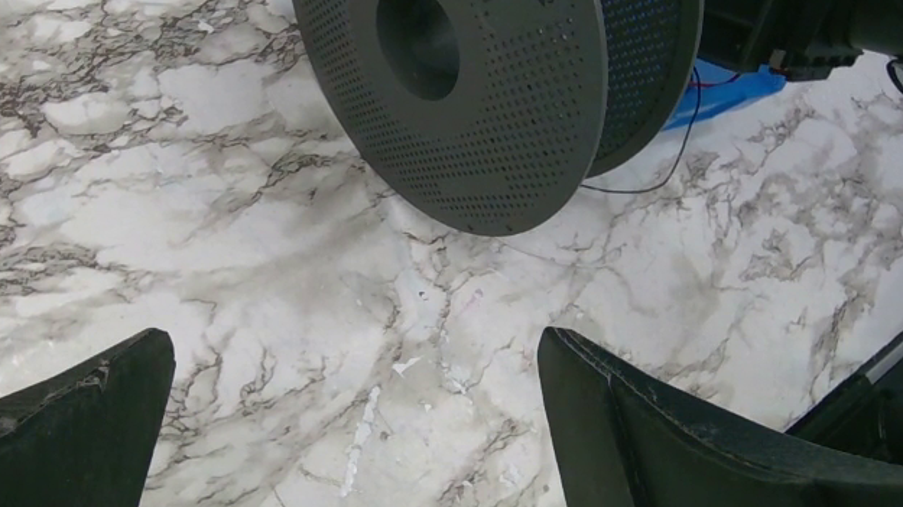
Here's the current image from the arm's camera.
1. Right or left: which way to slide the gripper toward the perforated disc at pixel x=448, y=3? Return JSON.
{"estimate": "right"}
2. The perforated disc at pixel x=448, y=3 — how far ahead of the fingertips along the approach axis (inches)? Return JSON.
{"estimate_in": 6.4}
